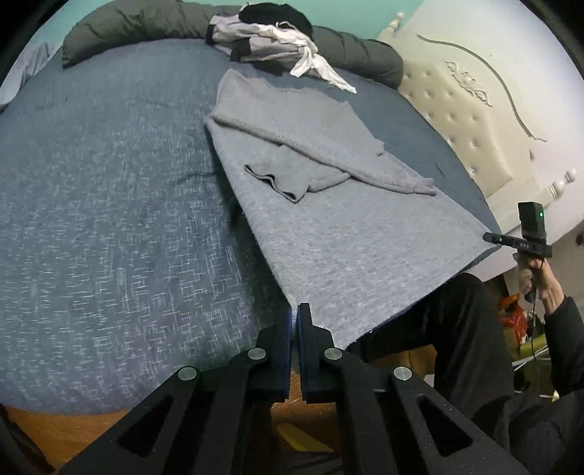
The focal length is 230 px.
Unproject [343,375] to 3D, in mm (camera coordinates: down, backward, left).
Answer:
(40, -62, -16)

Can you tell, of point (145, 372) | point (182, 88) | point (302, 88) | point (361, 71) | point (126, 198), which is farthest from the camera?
point (361, 71)

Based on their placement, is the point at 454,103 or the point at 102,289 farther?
the point at 454,103

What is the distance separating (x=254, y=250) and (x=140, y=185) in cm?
16.8

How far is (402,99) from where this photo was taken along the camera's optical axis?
0.97 m

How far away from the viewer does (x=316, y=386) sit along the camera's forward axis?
0.06 m

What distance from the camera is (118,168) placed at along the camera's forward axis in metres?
0.22

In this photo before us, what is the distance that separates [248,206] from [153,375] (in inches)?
6.83

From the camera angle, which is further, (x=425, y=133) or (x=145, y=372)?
(x=425, y=133)

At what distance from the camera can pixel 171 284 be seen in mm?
195

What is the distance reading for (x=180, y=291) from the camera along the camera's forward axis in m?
0.20

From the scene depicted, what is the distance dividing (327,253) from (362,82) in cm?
113.1

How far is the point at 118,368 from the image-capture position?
0.14 metres

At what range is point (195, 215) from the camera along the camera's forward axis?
0.24 metres

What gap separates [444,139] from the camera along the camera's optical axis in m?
0.89

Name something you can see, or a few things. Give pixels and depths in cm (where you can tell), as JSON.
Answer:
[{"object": "tufted cream headboard", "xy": [474, 109]}, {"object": "dark green bolster", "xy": [145, 26]}, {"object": "blue bed", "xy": [109, 227], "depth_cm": 18.6}, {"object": "grey knit sweater", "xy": [328, 234], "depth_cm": 20.4}]

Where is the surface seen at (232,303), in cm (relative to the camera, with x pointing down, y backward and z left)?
(5.3, -21.1, 5.8)

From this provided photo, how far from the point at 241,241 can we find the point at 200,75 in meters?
0.48
